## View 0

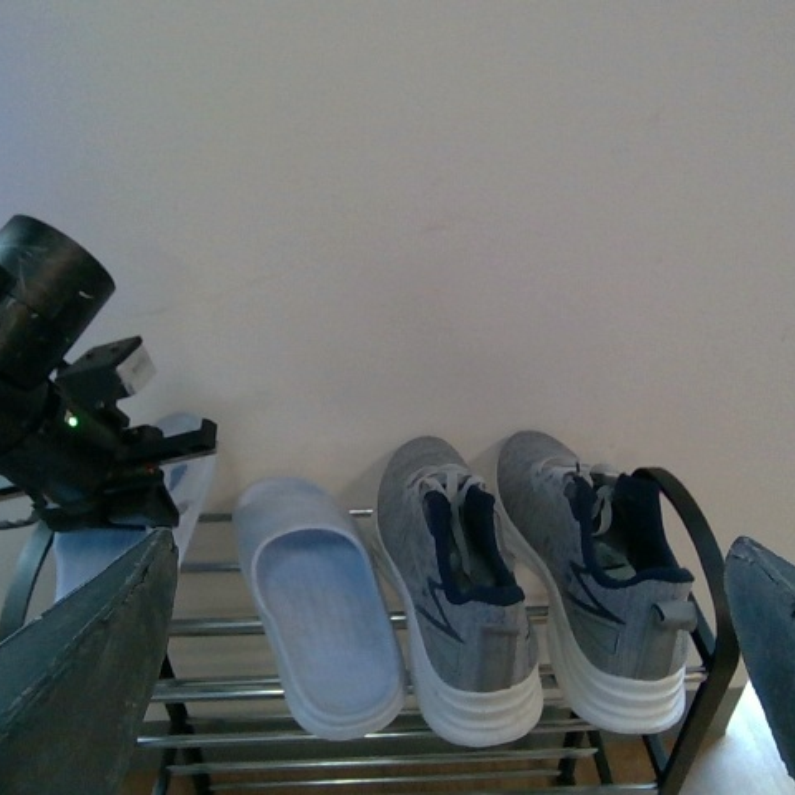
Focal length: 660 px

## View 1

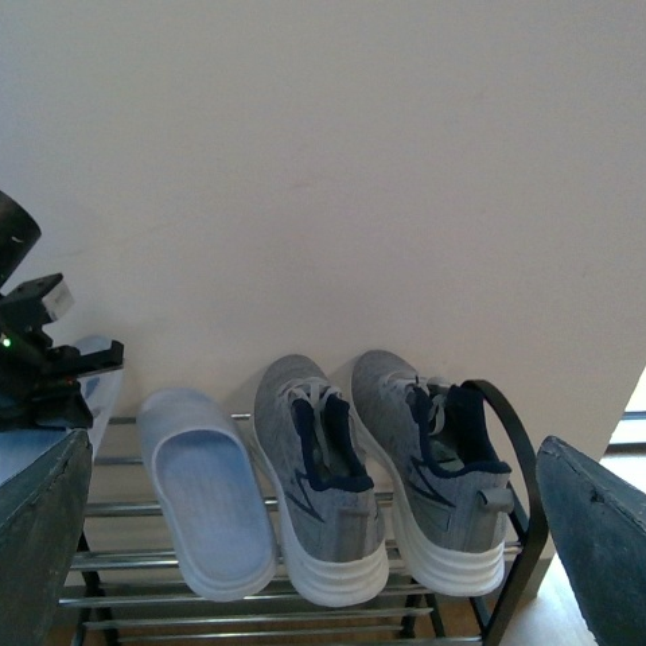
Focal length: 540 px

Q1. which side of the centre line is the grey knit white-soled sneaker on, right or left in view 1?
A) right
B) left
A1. A

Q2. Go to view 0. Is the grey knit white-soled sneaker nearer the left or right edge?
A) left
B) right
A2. B

